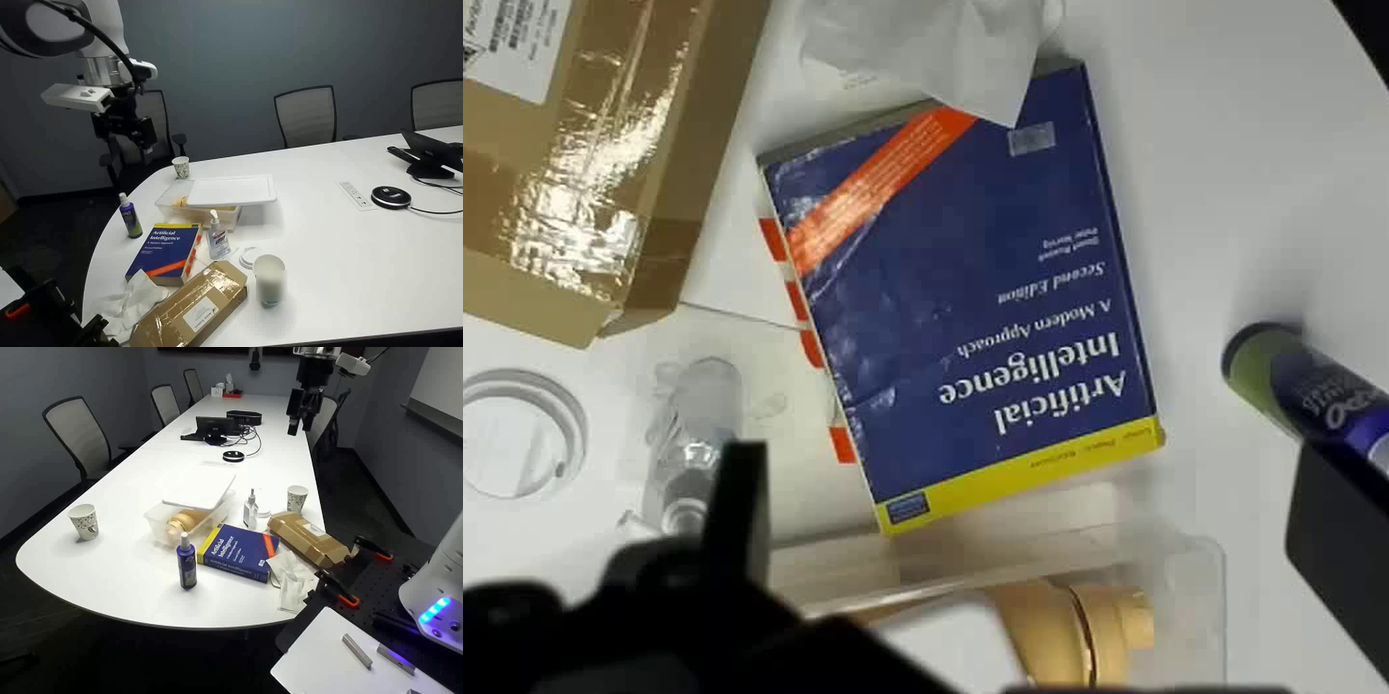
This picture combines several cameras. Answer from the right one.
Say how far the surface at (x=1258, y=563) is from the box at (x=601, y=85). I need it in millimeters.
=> around 551 mm
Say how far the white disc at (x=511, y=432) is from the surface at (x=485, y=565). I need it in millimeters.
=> around 113 mm
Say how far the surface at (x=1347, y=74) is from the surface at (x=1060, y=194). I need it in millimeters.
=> around 198 mm
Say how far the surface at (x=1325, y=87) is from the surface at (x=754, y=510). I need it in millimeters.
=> around 565 mm
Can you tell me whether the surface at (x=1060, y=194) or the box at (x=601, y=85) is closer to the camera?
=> the box at (x=601, y=85)
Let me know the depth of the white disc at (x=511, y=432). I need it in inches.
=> around 22.3 in
